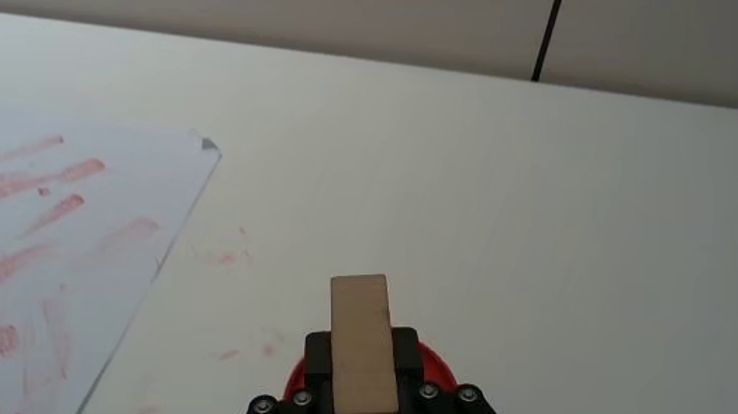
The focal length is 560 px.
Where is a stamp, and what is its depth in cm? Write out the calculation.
Pixel: (361, 352)
Endpoints: (332, 363), (393, 360)
Apparent span = √((393 − 332)² + (363 − 360)²) = 61 px
Actual span ≈ 1.7 cm
Depth = focal length × actual span ÷ apparent span = 560 × 1.7 ÷ 61 = 15.6 cm
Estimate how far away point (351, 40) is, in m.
0.38
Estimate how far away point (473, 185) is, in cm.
29.7
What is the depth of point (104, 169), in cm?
29.3
